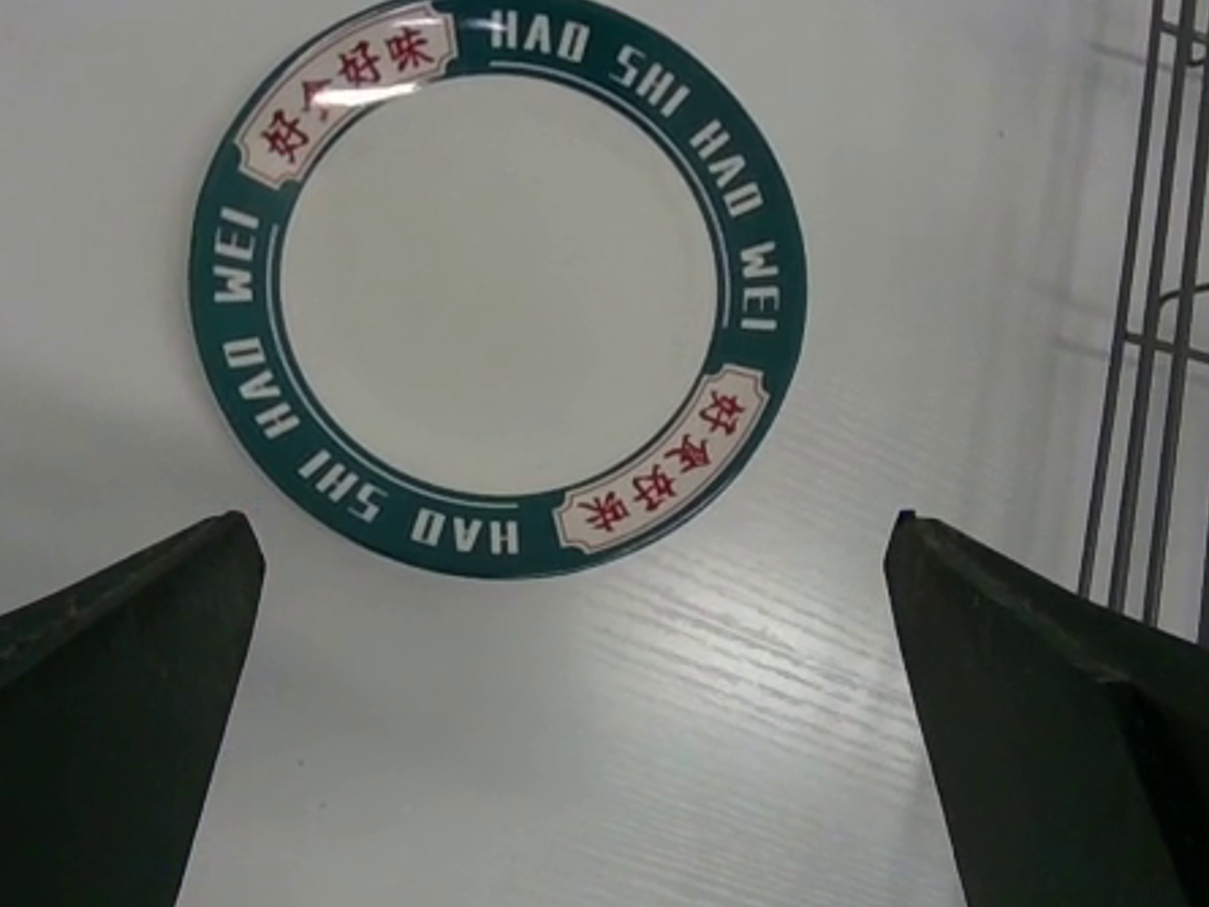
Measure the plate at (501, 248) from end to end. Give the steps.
Actual size ≈ 18.1 cm
Edges: (224, 144), (773, 419)
Apparent size = √((773 − 224)² + (419 − 144)²) = 614 px
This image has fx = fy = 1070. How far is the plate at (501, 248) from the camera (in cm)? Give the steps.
Depth = focal length × actual size / apparent size = 1070 × 18.1 / 614 = 31.5 cm
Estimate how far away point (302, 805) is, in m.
0.293
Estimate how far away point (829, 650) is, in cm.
32.0
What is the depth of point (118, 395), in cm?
30.4
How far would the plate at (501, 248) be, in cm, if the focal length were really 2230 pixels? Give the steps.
Depth = focal length × actual size / apparent size = 2230 × 18.1 / 614 = 65.7 cm
